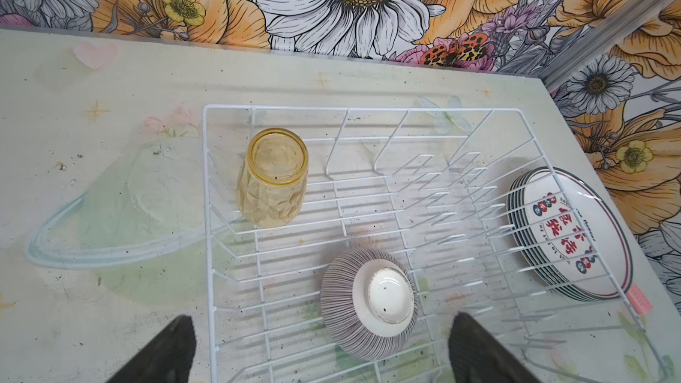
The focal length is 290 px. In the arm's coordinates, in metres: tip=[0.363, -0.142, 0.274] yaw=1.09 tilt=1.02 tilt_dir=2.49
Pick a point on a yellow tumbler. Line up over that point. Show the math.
Yellow tumbler: at (272, 179)
Spot straight below the gripper: (257, 345)
Error right in the image ≈ -0.008 m (measured in the arm's xy plane; from this camera angle, the point appears right of the landing spot)
Error up in the image ≈ 0.128 m
Image right, in the arm's axes = (cos(yaw), sin(yaw)) = (cos(1.09), sin(1.09)) = (0.462, 0.887)
Image up, in the arm's axes = (-sin(yaw), cos(yaw)) = (-0.887, 0.462)
Move = error right × image right + error up × image up = -0.008 × (0.462, 0.887) + 0.128 × (-0.887, 0.462) = (-0.117, 0.052) m
Goal = tip + move = (0.363, -0.142) + (-0.117, 0.052) = (0.246, -0.090) m
Distance to move = √((-0.117)² + 0.052²) = 0.128 m
Already lined up (within 0.02 m)? 0.128 ≥ 0.02, so no
